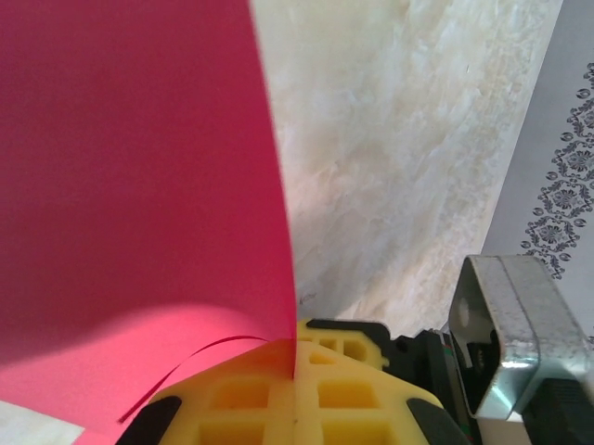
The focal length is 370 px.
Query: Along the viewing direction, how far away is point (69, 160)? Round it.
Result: roughly 3 inches
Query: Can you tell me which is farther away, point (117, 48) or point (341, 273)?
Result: point (341, 273)
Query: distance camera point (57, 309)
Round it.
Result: roughly 4 inches
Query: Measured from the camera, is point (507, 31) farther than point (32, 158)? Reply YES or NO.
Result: YES
